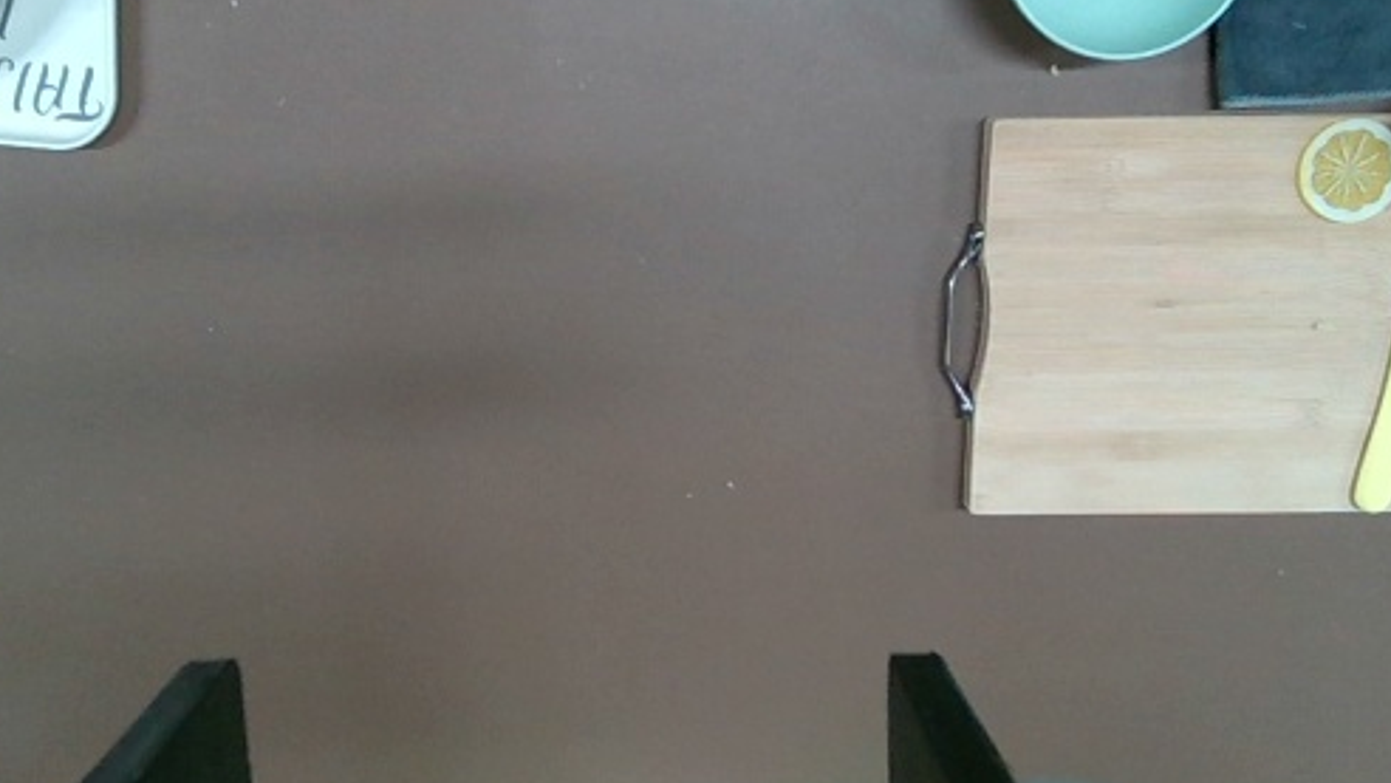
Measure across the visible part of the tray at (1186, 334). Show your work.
Physical span ≈ 23.6 cm
Edges: (1249, 117), (1249, 510)
Span in the image = 510 - 117 = 393 px
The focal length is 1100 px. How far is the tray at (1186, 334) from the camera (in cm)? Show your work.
Depth = focal length * physical span / span in the image = 1100 * 23.6 / 393 = 66.1 cm
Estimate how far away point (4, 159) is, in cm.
62.4
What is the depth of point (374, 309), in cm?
64.0
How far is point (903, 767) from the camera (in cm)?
14.2
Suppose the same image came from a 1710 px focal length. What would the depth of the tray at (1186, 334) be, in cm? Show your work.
Depth = focal length * physical span / span in the image = 1710 * 23.6 / 393 = 102.7 cm
